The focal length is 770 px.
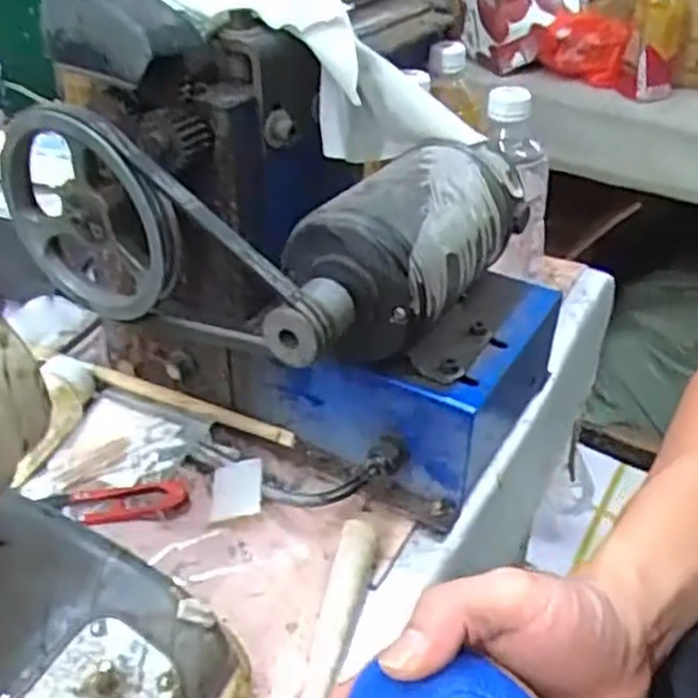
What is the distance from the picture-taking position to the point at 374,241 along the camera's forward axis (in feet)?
1.26

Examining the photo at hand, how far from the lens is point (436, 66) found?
616mm

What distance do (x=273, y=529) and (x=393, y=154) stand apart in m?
0.24

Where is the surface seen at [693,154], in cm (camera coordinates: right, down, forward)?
(48.1, -27.2, 105.2)

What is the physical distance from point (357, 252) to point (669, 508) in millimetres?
196

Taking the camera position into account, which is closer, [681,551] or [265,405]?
[681,551]

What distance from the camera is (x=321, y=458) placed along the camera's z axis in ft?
1.62

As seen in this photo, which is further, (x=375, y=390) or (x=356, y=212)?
(x=375, y=390)

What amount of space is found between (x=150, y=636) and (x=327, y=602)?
4.06 inches

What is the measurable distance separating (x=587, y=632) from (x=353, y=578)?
141 mm

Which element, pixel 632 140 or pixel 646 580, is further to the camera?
pixel 632 140

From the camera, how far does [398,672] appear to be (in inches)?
10.99

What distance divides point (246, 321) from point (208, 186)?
0.313 feet

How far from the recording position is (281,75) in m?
0.41

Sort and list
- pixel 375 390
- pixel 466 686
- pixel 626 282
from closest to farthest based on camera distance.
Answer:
pixel 466 686, pixel 375 390, pixel 626 282

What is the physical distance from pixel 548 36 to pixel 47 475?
0.94 m

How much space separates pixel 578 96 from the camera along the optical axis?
1095 millimetres

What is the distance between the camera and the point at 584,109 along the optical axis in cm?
109.2

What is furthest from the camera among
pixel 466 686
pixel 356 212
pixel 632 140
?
pixel 632 140

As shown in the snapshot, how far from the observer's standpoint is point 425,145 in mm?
461

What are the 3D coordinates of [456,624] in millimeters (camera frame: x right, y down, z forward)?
(40, 102, 287)

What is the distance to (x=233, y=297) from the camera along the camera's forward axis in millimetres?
473

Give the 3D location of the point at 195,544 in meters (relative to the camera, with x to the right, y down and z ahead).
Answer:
(-0.087, 0.110, 0.440)
